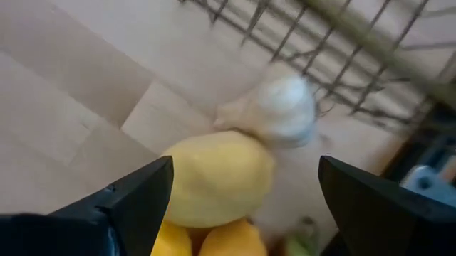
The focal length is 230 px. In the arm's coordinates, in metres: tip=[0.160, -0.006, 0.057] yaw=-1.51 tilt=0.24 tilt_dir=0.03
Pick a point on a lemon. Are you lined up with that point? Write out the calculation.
Lemon: at (221, 178)
Going straight down, the gripper lands at: (247, 161)
Gap right in the picture: about -0.014 m
Gap up in the picture: about -0.008 m
Picture right, in the arm's axes = (cos(yaw), sin(yaw)) = (cos(-1.51), sin(-1.51)) = (0.061, -0.998)
Picture up, in the arm's axes = (-sin(yaw), cos(yaw)) = (0.998, 0.061)
Move = gap right * picture right + gap up * picture up = -0.014 * (0.061, -0.998) + (-0.008) * (0.998, 0.061) = (-0.009, 0.013) m
Goal = tip + move = (0.160, -0.006) + (-0.009, 0.013) = (0.151, 0.007) m
Length of the move = sqrt((-0.009)^2 + 0.013^2) = 0.016 m
Lined up (within 0.02 m)? 0.016 < 0.02, so yes
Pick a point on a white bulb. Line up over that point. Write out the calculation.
White bulb: at (285, 109)
Going straight down, the gripper lands at: (247, 161)
Gap right in the picture: about 0.022 m
Gap up in the picture: about 0.027 m
Picture right, in the arm's axes = (cos(yaw), sin(yaw)) = (cos(-1.51), sin(-1.51)) = (0.061, -0.998)
Picture up, in the arm's axes = (-sin(yaw), cos(yaw)) = (0.998, 0.061)
Move = gap right * picture right + gap up * picture up = 0.022 * (0.061, -0.998) + 0.027 * (0.998, 0.061) = (0.028, -0.020) m
Goal = tip + move = (0.160, -0.006) + (0.028, -0.020) = (0.188, -0.026) m
Length of the move = sqrt(0.028^2 + (-0.020)^2) = 0.034 m
Lined up before moving (within 0.02 m)? 0.034 >= 0.02, so no
